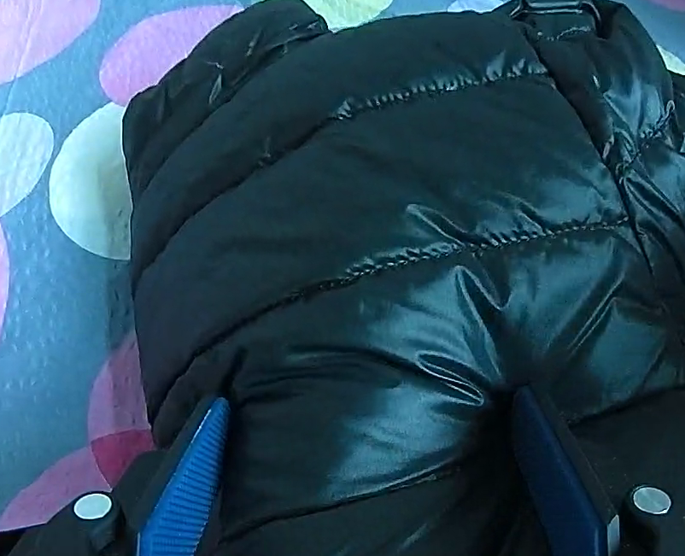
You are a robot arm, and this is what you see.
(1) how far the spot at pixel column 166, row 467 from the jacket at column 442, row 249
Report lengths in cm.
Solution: 7.2 cm
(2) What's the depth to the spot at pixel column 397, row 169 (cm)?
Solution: 11.9 cm
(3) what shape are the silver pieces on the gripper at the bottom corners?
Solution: round, like discs
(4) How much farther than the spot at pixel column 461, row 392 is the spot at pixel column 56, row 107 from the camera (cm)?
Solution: 15.1 cm
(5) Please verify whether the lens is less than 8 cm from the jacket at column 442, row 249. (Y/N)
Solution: N
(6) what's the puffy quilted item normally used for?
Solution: keeping a person warm
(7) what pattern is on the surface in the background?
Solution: large overlapping colored dots
